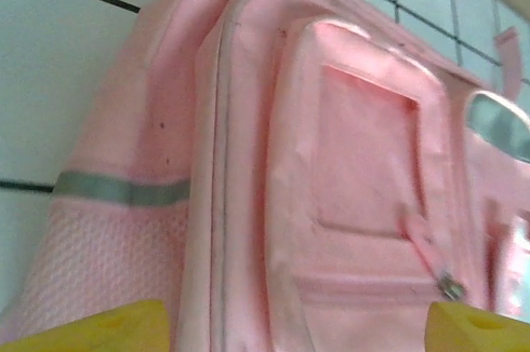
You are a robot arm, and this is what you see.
Input: how far in front of the tool tip is the bag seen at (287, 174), along the approach
Give it in centimeters. Reply in plain English.
Output: Estimated 7.4 centimeters.
